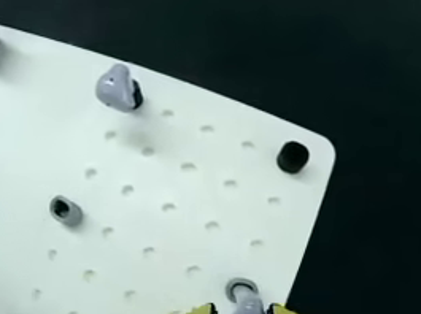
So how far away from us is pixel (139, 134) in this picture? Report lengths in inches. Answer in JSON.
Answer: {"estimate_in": 6.0}
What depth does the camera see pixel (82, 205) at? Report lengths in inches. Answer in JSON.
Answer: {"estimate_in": 5.5}
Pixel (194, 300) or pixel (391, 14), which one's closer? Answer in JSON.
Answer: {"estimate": "pixel (194, 300)"}
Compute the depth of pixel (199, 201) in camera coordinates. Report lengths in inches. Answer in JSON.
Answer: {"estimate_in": 5.6}
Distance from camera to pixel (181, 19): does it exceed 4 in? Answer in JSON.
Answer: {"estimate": true}
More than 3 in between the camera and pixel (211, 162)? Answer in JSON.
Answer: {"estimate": true}
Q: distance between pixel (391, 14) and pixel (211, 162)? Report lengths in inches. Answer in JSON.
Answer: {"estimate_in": 6.7}
